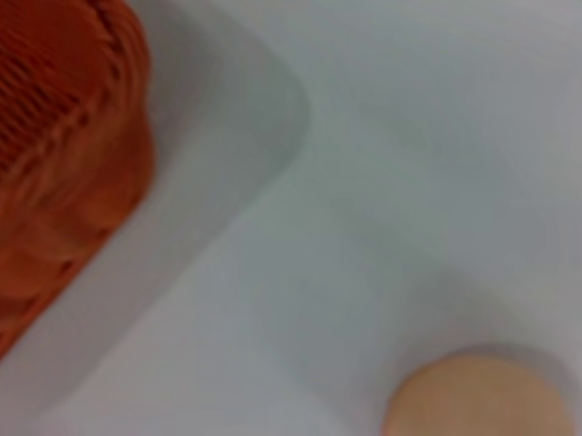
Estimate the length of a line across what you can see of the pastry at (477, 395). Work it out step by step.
Actual size ≈ 5.9 cm
Edge pixels: (393, 395), (561, 395)
Size in pixels = 561 - 393 = 168 px
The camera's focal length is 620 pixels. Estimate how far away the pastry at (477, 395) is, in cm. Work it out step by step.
Depth = focal length · actual size / size in pixels = 620 · 5.9 / 168 = 21.8 cm
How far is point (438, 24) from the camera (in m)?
0.285
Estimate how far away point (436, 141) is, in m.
0.265
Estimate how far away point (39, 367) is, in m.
0.265
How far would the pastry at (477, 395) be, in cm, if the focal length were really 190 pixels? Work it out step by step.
Depth = focal length · actual size / size in pixels = 190 · 5.9 / 168 = 6.7 cm
